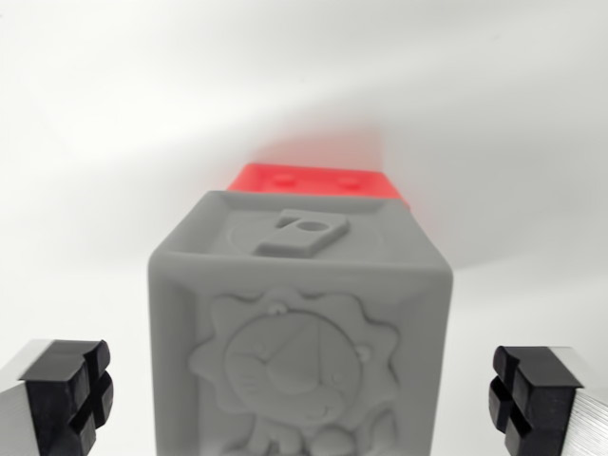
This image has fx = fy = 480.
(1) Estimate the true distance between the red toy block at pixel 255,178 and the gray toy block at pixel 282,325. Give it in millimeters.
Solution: ~88 mm
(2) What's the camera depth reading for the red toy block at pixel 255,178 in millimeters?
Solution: ~168 mm
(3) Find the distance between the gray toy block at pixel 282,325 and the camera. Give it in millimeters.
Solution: ~88 mm
